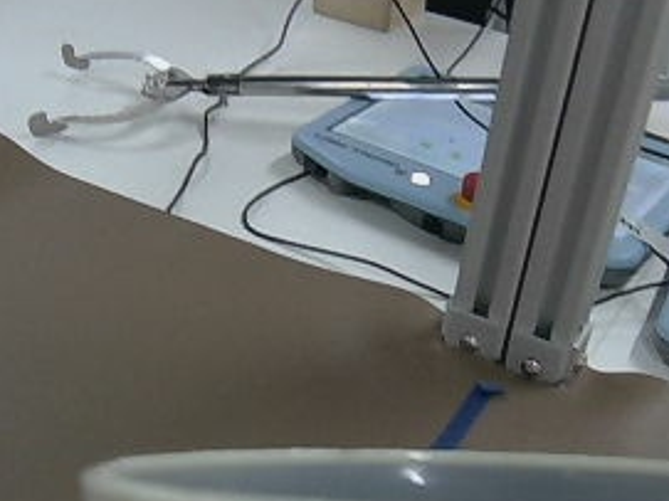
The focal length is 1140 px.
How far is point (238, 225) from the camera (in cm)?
85.6
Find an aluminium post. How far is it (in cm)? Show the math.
Location: (554, 65)
Edge pixels: (509, 36), (658, 79)
Size in the image = sqrt((658 - 509)^2 + (79 - 36)^2) = 155 px
True size ≈ 6.3 cm
Distance from the camera = focal length * true size / size in the image = 1140 * 6.3 / 155 = 46.3 cm
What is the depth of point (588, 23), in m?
0.459
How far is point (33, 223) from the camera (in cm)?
63.2
